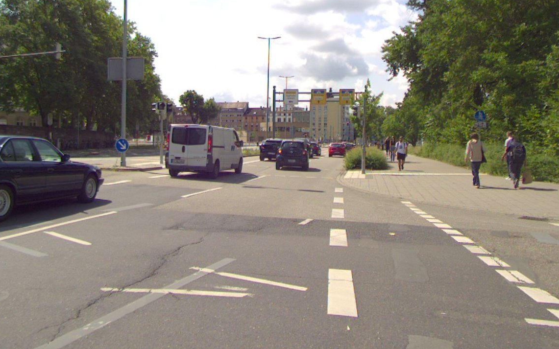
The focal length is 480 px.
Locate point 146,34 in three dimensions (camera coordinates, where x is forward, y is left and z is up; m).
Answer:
(53.27, 15.32, 15.45)

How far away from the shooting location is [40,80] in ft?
133

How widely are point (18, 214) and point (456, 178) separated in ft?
48.8

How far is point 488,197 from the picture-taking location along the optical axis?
44.8 feet

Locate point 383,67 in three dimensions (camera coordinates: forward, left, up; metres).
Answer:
(45.97, -9.70, 9.68)

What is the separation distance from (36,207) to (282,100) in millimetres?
49857

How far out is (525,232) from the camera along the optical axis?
827 centimetres

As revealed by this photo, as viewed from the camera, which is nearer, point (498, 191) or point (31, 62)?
point (498, 191)

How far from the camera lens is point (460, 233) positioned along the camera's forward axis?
26.3 feet

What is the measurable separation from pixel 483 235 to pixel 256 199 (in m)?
5.26

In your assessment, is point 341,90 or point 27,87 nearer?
point 27,87

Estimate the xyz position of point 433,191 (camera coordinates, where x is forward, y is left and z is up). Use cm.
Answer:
(1473, -446, -46)

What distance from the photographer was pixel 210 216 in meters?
8.95

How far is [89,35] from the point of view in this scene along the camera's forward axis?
159 ft

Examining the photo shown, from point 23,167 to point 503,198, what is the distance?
11.8 m

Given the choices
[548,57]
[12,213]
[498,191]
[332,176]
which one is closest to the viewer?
[12,213]

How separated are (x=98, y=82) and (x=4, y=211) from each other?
40.1m

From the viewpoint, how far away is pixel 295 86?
188 feet

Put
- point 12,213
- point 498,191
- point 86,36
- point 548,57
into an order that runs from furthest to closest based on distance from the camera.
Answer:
point 86,36 → point 548,57 → point 498,191 → point 12,213

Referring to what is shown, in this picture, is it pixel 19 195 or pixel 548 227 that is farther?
pixel 548 227

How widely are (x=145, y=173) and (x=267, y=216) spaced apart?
32.1ft

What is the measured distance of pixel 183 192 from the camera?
12438mm

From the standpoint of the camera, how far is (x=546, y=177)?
1834 cm
